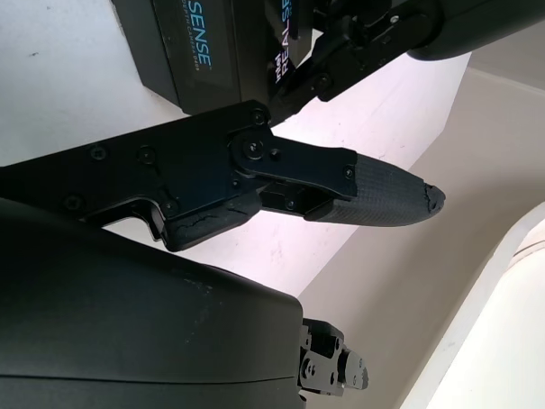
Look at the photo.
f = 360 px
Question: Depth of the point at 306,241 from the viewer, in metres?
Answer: 0.58 m

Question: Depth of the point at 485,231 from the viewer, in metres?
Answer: 0.86 m

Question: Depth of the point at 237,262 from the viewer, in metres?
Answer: 0.43 m

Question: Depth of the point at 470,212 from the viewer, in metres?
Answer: 0.87 m

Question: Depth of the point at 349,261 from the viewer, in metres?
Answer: 0.79 m

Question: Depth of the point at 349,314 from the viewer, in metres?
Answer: 0.77 m

